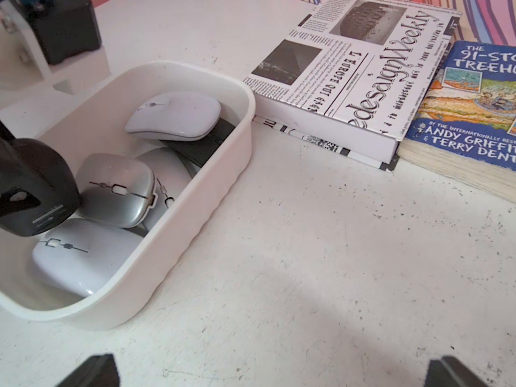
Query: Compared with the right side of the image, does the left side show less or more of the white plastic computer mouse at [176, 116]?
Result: More.
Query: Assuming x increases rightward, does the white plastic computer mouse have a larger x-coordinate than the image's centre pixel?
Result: No.
